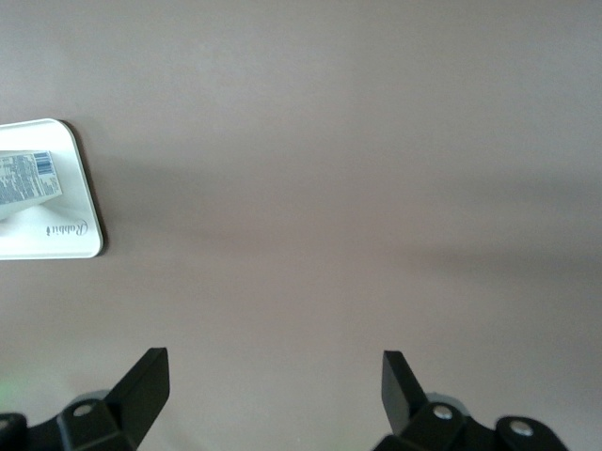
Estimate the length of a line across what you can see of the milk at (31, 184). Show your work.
Real size ~ 8.2 cm
Edges: (31, 150), (31, 206)
Size in the image = 206 - 150 = 56 px
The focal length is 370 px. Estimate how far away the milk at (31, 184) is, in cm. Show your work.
Depth = focal length * real size / size in the image = 370 * 8.2 / 56 = 54.2 cm
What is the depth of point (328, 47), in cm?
42.7
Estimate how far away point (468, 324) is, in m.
0.49
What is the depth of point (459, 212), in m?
0.45
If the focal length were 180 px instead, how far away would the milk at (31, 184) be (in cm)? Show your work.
Depth = focal length * real size / size in the image = 180 * 8.2 / 56 = 26.4 cm
